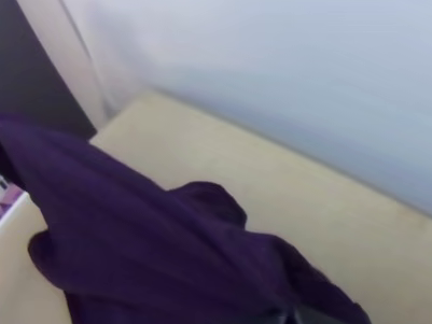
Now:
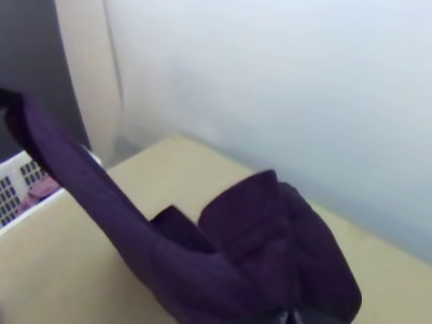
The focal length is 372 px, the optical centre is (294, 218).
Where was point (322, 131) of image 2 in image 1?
[333, 59]
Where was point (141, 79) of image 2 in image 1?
[97, 32]
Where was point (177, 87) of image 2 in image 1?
[133, 32]
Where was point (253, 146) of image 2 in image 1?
[238, 96]
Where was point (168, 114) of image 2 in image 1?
[136, 67]
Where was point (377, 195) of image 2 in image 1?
out of view
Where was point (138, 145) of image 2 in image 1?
[117, 109]
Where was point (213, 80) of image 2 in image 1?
[167, 12]
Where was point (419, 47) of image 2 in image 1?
out of view
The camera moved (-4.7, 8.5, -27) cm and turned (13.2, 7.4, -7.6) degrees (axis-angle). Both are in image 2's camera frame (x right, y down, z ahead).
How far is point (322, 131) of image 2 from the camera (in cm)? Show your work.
Same point in image 1: (333, 59)
Lens distortion: too large to triangulate
Estimated depth ≈ 70.6 cm
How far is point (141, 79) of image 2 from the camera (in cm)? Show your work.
Same point in image 1: (97, 32)
Lens distortion: too large to triangulate
Estimated depth ≈ 102.3 cm
